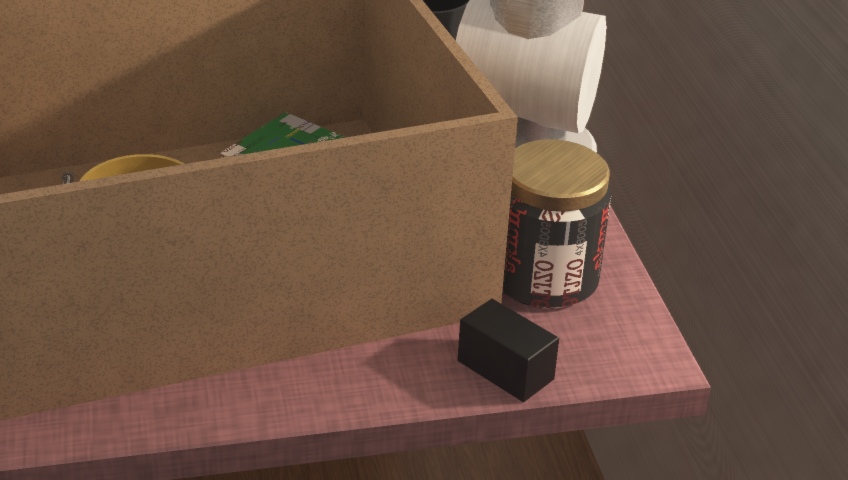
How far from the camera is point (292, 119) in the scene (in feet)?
3.832

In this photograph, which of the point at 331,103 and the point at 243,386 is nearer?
the point at 243,386

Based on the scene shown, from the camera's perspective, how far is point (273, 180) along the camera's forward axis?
878 millimetres

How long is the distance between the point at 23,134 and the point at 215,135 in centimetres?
16.1

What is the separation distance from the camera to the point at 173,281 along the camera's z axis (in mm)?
896

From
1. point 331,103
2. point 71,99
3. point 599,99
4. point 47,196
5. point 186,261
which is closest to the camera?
point 47,196

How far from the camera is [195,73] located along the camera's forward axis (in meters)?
1.146

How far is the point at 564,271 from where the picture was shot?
39.38 inches

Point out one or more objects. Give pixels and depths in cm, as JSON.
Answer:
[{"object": "jar", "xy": [556, 223], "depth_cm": 97.4}]

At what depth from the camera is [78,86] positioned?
3.658ft

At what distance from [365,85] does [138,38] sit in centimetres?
20.6

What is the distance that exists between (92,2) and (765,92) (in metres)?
0.750

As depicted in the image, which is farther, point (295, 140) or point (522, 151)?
point (295, 140)

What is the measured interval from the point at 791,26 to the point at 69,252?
0.848 meters

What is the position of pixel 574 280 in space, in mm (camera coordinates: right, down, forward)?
(110, 30, 1009)

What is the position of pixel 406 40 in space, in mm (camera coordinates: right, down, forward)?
(-14, -157, 1080)

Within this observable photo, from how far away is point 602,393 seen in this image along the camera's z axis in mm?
953

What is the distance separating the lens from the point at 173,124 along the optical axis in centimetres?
116.7
